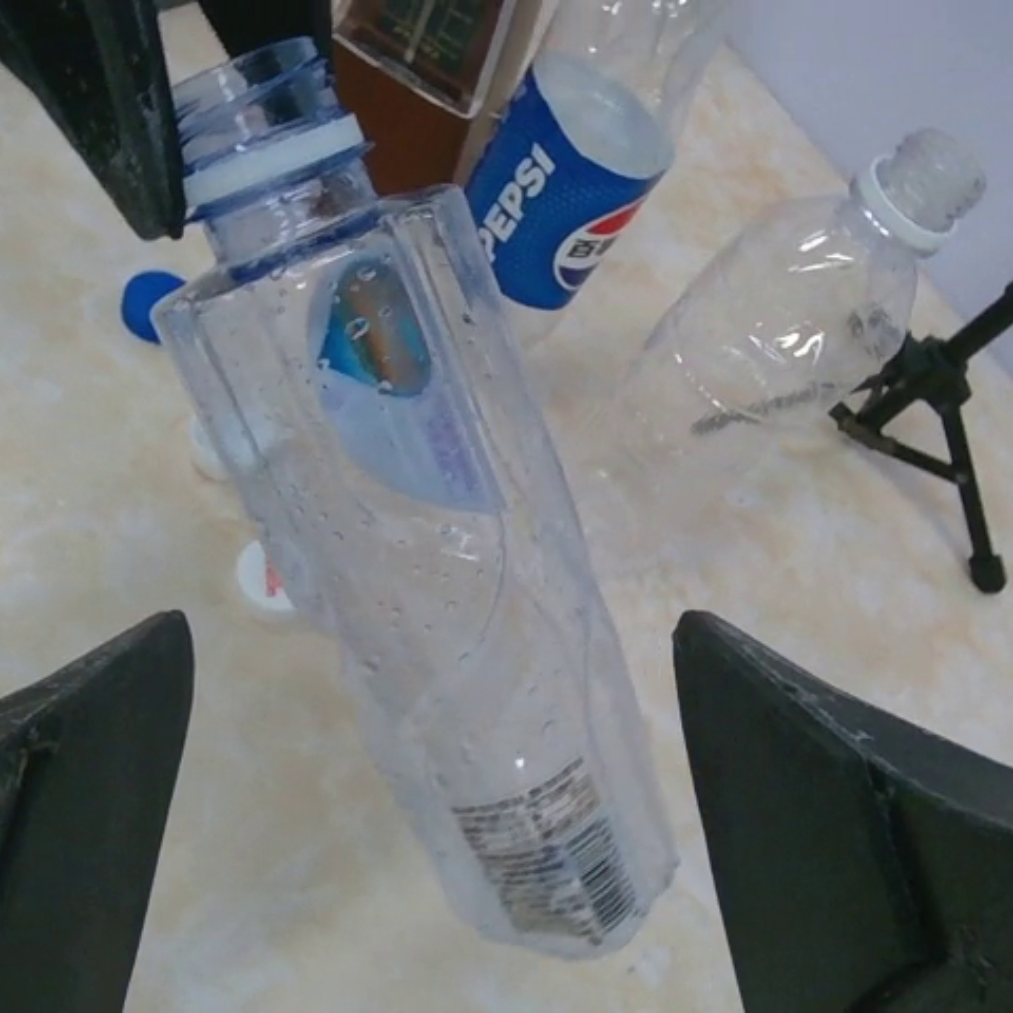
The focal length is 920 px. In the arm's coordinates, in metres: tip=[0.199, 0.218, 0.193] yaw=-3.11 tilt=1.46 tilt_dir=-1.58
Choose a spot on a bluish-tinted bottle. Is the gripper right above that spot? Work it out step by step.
Bluish-tinted bottle: pixel (336, 336)
Going straight down, the gripper lands at: (422, 652)
Offset right in the image ≈ -0.026 m
Offset up in the image ≈ 0.033 m
Image right, in the arm's axes = (cos(yaw), sin(yaw)) = (cos(-3.11), sin(-3.11)) = (-1.000, -0.032)
Image up, in the arm's axes = (-sin(yaw), cos(yaw)) = (0.032, -1.000)
Move = offset right · image right + offset up · image up = -0.026 · (-1.000, -0.032) + 0.033 · (0.032, -1.000) = (0.027, -0.032) m
Goal = tip + move = (0.199, 0.218) + (0.027, -0.032) = (0.226, 0.186) m
Length of the move = √(0.027² + (-0.032)²) = 0.042 m
Lined up (within 0.02 m)? 0.042 ≥ 0.02, so no
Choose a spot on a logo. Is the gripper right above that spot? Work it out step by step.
Logo: pixel (585, 247)
Going straight down, the gripper lands at: (422, 652)
Offset right in the image ≈ 0.086 m
Offset up in the image ≈ 0.211 m
Image right, in the arm's axes = (cos(yaw), sin(yaw)) = (cos(-3.11), sin(-3.11)) = (-1.000, -0.032)
Image up, in the arm's axes = (-sin(yaw), cos(yaw)) = (0.032, -1.000)
Move = offset right · image right + offset up · image up = 0.086 · (-1.000, -0.032) + 0.211 · (0.032, -1.000) = (-0.079, -0.214) m
Goal = tip + move = (0.199, 0.218) + (-0.079, -0.214) = (0.120, 0.004) m
Length of the move = √((-0.079)² + (-0.214)²) = 0.228 m
Lined up (within 0.02 m)? 0.228 ≥ 0.02, so no
